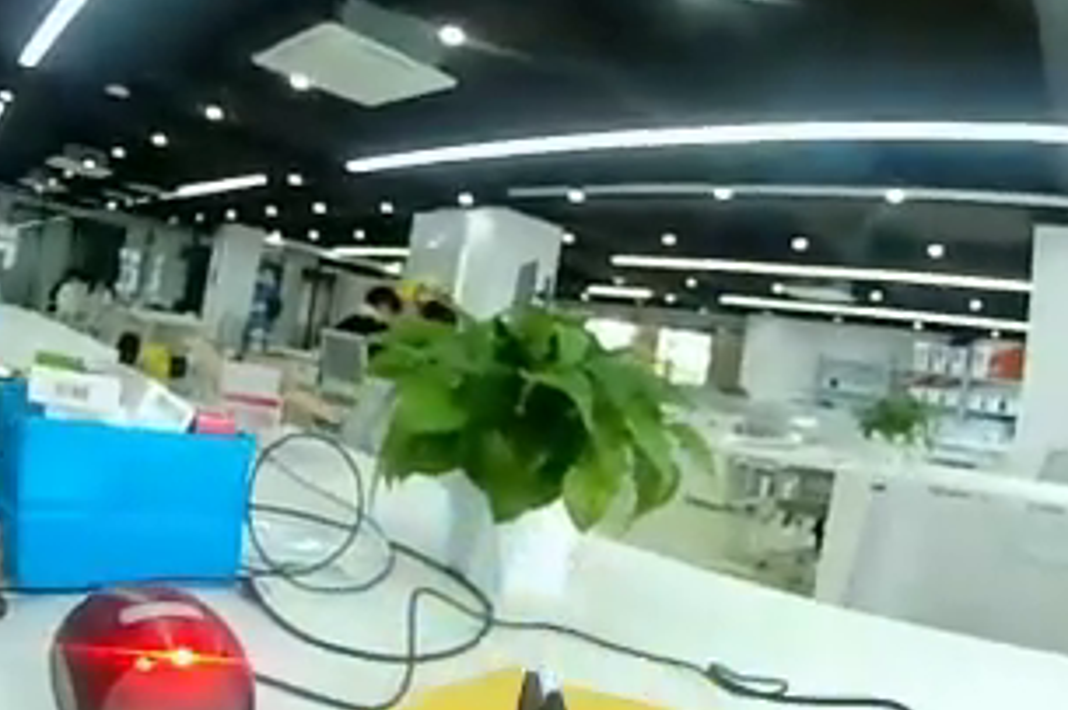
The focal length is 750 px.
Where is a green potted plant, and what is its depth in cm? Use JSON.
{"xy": [548, 431], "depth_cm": 70.2}
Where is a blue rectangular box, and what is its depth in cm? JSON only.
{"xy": [103, 501], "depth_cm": 49.7}
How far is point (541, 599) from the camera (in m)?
0.754
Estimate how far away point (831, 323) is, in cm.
487.8
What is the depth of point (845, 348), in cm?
481.0
